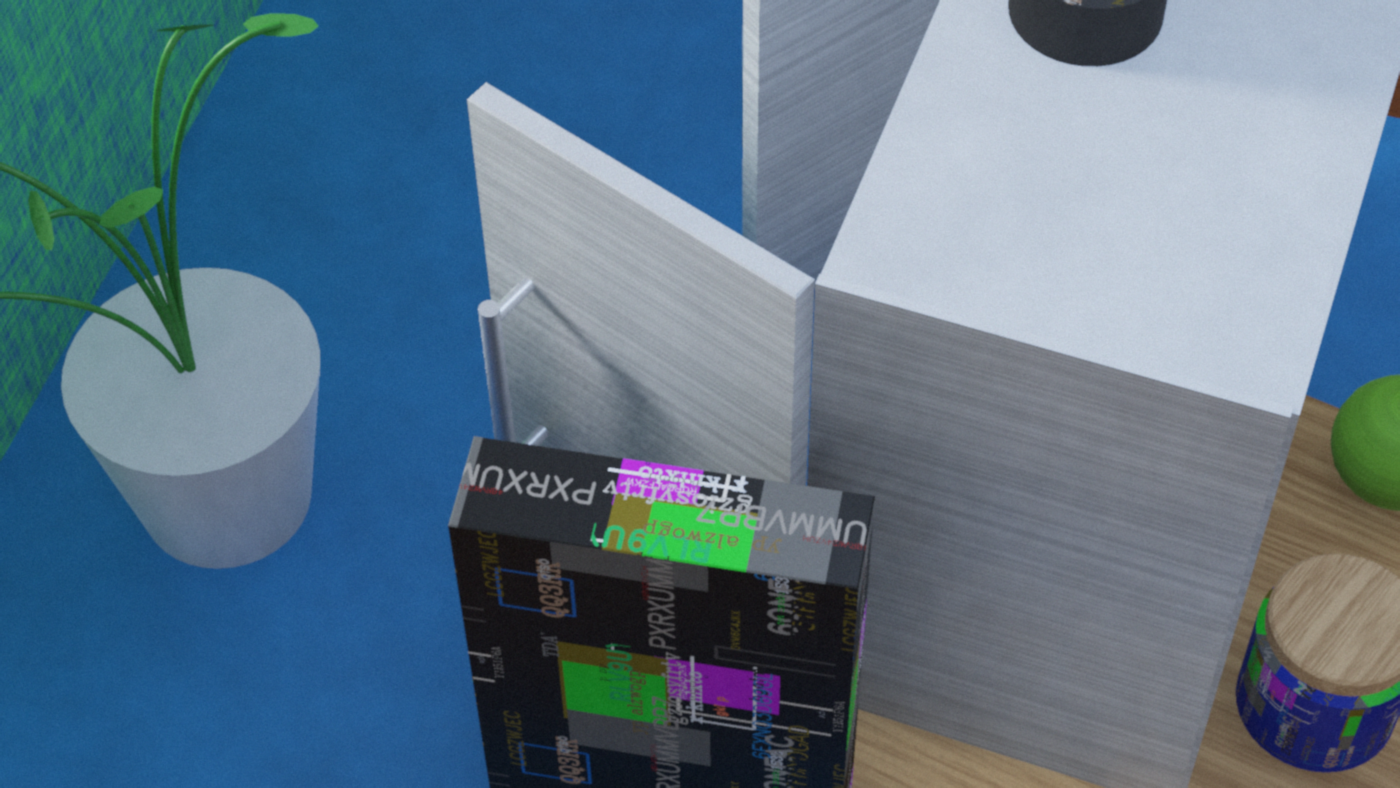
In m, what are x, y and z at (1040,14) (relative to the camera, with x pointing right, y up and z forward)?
(0.162, 0.180, 1.260)

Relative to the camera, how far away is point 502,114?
4.131 ft

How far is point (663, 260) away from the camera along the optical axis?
4.094 feet

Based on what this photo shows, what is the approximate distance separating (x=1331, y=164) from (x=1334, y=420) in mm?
350

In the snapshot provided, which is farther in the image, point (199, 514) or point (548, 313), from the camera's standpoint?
point (199, 514)

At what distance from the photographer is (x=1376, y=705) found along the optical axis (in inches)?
55.20

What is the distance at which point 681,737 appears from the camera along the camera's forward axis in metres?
1.350

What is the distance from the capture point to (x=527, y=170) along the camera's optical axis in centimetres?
127.4

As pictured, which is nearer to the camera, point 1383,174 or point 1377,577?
point 1377,577

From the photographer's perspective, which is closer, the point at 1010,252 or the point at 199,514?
the point at 1010,252

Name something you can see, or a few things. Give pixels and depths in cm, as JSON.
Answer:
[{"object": "jar", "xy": [1324, 664], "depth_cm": 139.3}]

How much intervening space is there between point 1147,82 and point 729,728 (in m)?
0.380

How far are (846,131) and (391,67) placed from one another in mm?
373

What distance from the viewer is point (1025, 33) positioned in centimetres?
127.9

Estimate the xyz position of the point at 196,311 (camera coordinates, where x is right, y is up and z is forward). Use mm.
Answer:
(-285, 47, 1499)

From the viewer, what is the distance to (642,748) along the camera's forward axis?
1.367 meters

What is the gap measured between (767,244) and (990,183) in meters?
0.373

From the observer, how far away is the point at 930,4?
1.523 meters
